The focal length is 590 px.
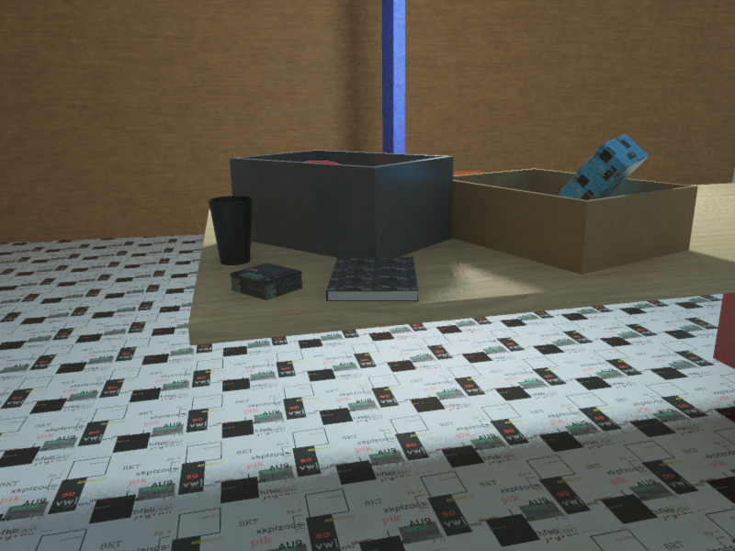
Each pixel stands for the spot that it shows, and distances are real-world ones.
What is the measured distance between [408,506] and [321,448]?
0.340m

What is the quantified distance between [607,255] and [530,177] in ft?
1.493

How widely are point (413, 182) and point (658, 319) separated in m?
1.960

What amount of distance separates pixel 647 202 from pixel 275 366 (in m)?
1.501

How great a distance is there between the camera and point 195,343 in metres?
0.769

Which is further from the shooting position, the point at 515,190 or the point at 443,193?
the point at 443,193

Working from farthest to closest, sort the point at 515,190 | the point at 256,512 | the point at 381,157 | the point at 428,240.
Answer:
the point at 256,512
the point at 381,157
the point at 428,240
the point at 515,190

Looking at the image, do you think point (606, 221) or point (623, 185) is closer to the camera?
point (606, 221)

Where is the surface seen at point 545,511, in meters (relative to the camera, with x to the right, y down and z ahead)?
(0.419, 0.557, 1.378)

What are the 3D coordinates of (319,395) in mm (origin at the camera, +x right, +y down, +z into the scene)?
(-161, 400, 1951)

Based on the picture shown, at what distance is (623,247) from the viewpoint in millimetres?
998

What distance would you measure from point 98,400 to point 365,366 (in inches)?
35.89

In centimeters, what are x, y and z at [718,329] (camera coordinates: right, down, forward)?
(129.1, 19.7, 215.0)

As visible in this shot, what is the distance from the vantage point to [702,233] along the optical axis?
1.237 m

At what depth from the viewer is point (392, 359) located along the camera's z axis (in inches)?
87.31

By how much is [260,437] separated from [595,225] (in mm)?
1161

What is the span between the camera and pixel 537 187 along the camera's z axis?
4.557ft

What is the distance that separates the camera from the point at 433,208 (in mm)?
1150

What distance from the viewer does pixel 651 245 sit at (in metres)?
1.039

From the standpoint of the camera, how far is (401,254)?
108.8cm

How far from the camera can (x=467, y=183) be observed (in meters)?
1.163

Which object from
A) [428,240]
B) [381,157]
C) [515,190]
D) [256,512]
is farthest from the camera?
[256,512]
